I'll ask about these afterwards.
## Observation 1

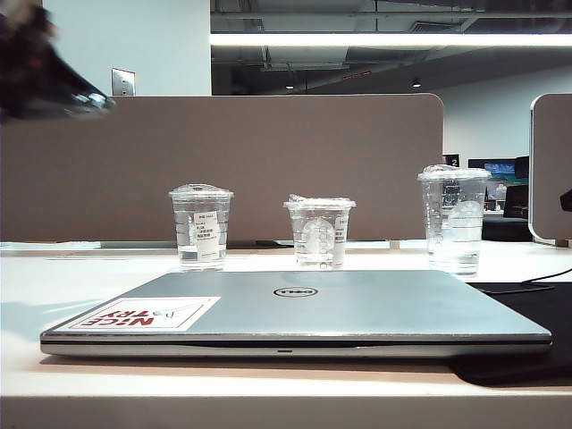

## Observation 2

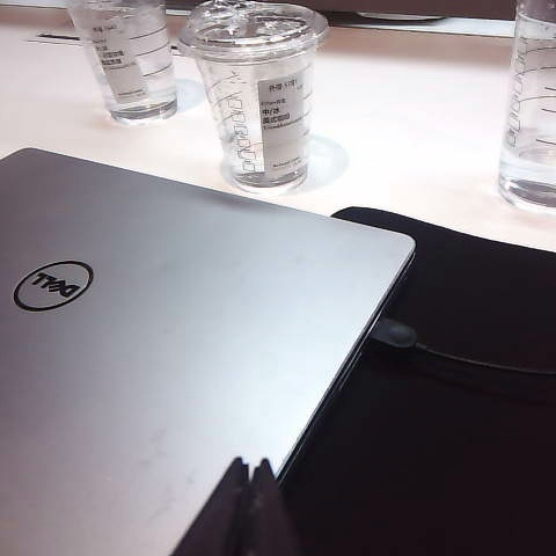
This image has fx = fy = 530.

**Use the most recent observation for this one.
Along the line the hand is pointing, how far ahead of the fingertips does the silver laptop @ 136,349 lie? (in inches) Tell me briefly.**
5 in or so.

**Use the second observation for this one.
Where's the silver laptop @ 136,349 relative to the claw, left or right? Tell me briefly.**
left

